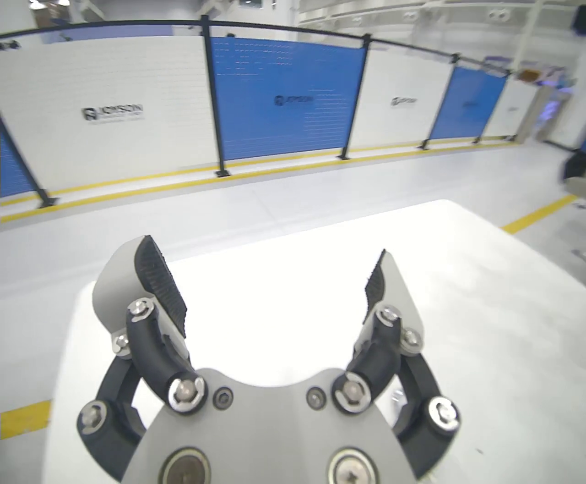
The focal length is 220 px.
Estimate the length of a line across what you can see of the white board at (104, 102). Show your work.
Physical span ≈ 94.3 cm
Endpoints: (96, 40), (116, 179)
Apparent span = √((116 - 96)² + (179 - 40)²) = 140 px
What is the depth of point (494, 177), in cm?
238.5
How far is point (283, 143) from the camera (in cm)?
216.9
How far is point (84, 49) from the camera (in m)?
1.209
